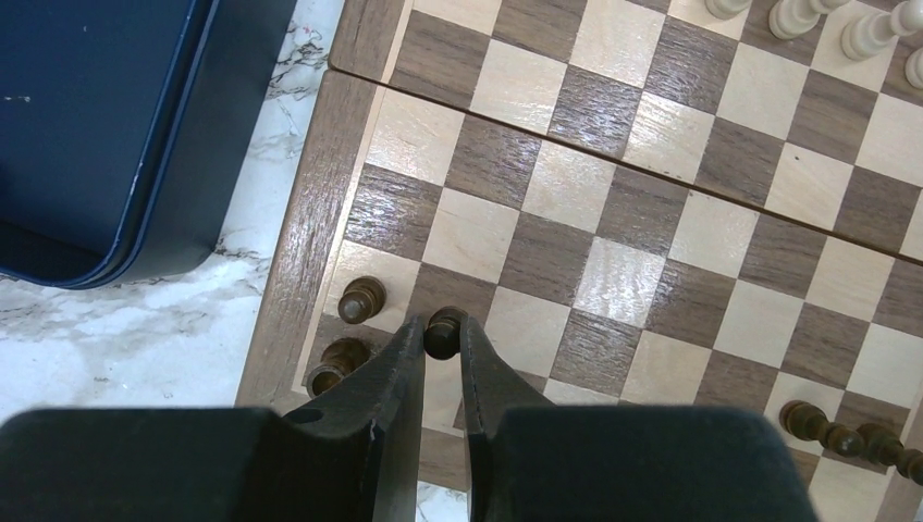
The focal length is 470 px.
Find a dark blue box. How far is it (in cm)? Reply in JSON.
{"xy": [136, 76], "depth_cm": 19.1}
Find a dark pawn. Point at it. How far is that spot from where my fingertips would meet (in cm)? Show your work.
Where the fingertips would meet: pixel (442, 326), depth ~ 14.9 cm
Dark pawn: pixel (364, 298), depth ~ 15.6 cm
Forward = object depth - fingertip depth = 15.6 - 14.9 = 0.7 cm
Right of the fingertips ~ -2.6 cm
Down from the fingertips ~ -0.8 cm
Total distance = sqrt(forward**2 + right**2 + down**2) = sqrt(0.7**2 + (-2.6)**2 + (-0.8)**2) = 2.8 cm
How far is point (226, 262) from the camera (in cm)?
20.1
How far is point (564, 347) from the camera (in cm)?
18.6
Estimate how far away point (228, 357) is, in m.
0.204
